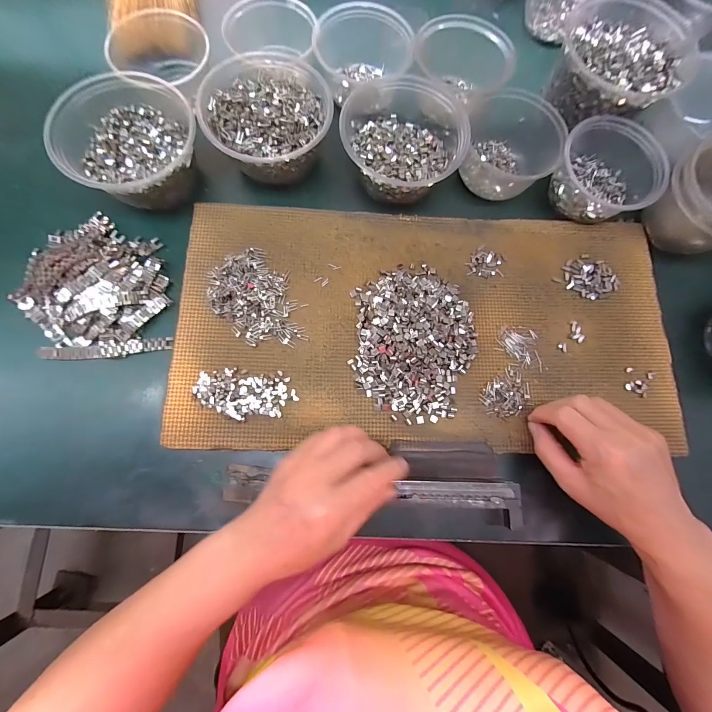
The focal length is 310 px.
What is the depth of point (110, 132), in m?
0.299
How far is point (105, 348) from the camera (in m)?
0.308
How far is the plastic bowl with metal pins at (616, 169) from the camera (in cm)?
35.0
